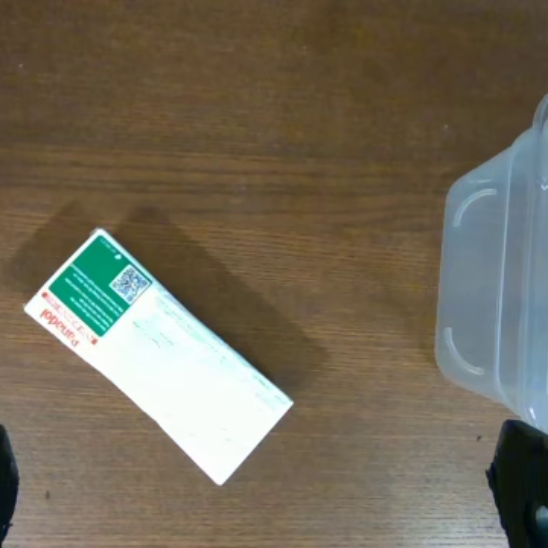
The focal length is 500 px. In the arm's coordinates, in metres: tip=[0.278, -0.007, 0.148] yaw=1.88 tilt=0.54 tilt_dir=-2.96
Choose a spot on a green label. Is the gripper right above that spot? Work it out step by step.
Green label: pixel (102, 282)
Going straight down, the gripper lands at: (235, 373)
Error right in the image ≈ -0.061 m
Error up in the image ≈ 0.040 m
Image right, in the arm's axes = (cos(yaw), sin(yaw)) = (cos(1.88), sin(1.88)) = (-0.304, 0.953)
Image up, in the arm's axes = (-sin(yaw), cos(yaw)) = (-0.953, -0.304)
Move = error right × image right + error up × image up = -0.061 × (-0.304, 0.953) + 0.040 × (-0.953, -0.304) = (-0.020, -0.070) m
Target = tip + move = (0.278, -0.007) + (-0.020, -0.070) = (0.258, -0.077) m
Length of the move = √((-0.020)² + (-0.070)²) = 0.073 m
Lined up (within 0.02 m)? 0.073 ≥ 0.02, so no
